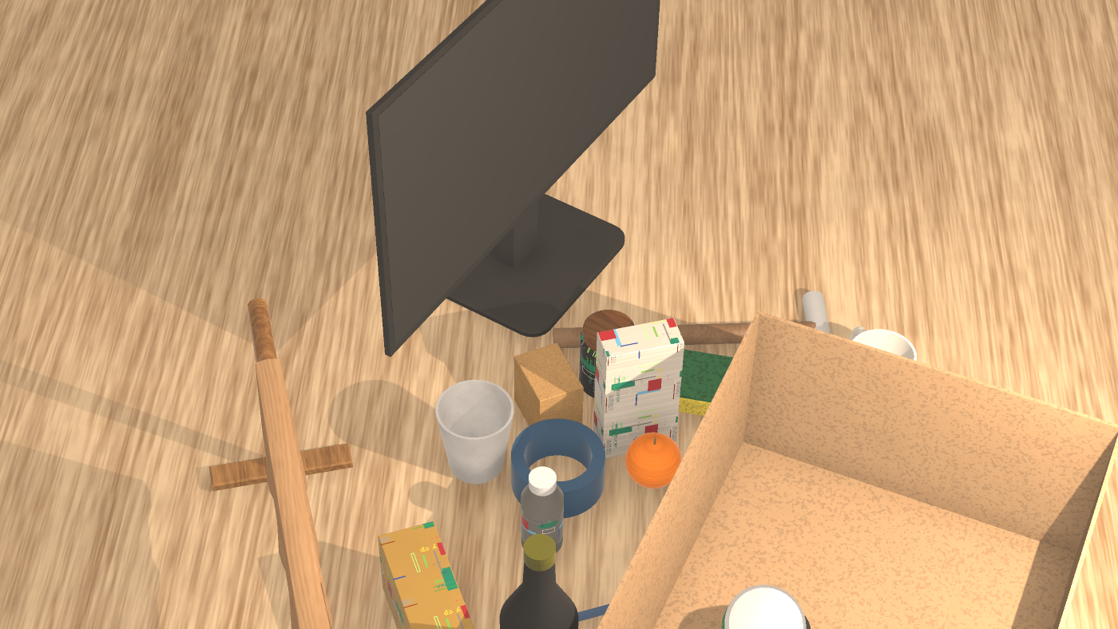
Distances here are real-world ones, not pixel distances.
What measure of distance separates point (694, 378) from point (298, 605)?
0.685 metres

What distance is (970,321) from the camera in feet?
7.886

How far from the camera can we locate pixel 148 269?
244.7cm

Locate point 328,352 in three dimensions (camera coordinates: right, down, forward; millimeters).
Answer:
(-278, 46, 2355)

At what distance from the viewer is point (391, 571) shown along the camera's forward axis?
202.2cm

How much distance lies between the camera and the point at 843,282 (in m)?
2.446

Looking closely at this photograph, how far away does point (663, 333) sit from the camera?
2.144 m

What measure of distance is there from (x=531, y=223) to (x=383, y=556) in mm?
552

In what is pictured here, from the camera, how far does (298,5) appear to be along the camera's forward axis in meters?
2.812

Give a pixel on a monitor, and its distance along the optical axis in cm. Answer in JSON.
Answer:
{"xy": [499, 158], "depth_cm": 224.9}

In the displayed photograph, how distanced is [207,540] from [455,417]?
30.8 cm

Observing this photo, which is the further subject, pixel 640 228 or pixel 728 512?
pixel 640 228

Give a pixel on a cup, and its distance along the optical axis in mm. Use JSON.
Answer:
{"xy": [475, 420], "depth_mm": 2236}

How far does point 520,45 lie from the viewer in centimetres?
217.4

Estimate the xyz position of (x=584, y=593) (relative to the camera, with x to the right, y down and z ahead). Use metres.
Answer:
(0.027, 0.303, 2.120)

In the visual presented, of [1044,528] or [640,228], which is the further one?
[640,228]

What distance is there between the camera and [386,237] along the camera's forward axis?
2.088 meters

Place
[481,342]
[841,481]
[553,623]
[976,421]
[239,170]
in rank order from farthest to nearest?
[239,170]
[481,342]
[841,481]
[976,421]
[553,623]

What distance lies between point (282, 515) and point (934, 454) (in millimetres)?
742
